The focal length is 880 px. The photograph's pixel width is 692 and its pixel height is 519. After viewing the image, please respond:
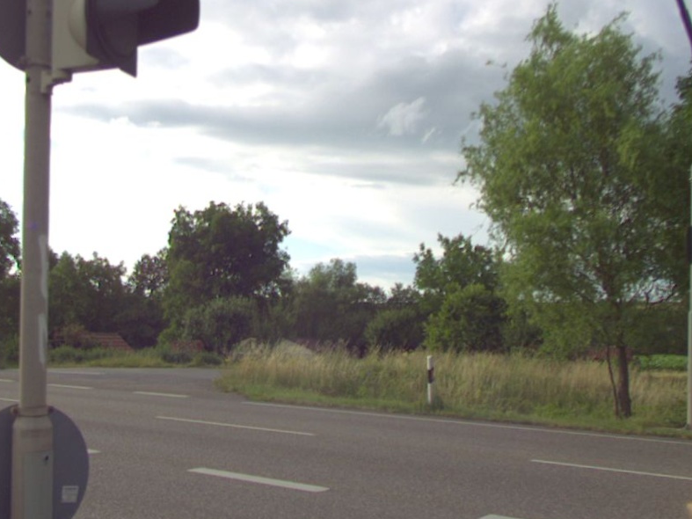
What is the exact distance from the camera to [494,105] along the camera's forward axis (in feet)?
65.3

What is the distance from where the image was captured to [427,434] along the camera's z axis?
12615mm

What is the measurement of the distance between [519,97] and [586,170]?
2032 mm

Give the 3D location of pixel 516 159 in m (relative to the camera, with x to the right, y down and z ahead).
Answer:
(3.46, -2.00, 19.21)

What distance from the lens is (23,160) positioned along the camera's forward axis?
11.0 ft

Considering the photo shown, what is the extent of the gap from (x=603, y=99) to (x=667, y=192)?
82.4 inches

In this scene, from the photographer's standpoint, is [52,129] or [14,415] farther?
[14,415]

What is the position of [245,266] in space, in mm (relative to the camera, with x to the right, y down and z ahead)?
(-8091, 550, 70005)

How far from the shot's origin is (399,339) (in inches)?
1664

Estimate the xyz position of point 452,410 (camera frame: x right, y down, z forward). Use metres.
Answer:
(1.84, 2.63, 16.11)

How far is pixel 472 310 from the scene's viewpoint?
49.7m

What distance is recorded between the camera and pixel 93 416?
1322 cm

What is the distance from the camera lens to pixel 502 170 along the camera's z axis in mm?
21595

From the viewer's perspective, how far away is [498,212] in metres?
20.8

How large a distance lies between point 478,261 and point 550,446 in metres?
60.6

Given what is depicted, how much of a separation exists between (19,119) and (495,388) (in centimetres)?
2411

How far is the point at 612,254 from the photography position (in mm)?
17943

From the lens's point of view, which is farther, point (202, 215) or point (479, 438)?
point (202, 215)

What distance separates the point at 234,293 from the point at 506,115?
1973 inches

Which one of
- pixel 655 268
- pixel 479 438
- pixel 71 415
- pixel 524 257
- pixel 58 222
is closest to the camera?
pixel 58 222

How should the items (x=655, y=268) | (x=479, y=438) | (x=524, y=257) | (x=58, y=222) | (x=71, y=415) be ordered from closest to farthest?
1. (x=58, y=222)
2. (x=479, y=438)
3. (x=71, y=415)
4. (x=655, y=268)
5. (x=524, y=257)

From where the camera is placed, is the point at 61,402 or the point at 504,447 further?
the point at 61,402

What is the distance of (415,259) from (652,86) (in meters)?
55.2
